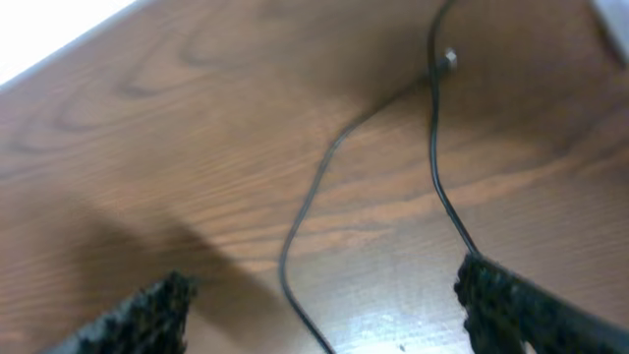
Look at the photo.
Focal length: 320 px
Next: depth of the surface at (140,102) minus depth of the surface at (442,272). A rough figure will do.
106 millimetres

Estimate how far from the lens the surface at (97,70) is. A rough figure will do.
376 millimetres

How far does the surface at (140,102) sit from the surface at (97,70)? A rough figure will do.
81 millimetres

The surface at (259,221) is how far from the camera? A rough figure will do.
297 millimetres

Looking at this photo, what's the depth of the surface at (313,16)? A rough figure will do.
298 millimetres

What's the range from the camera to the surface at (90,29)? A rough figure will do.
385 millimetres

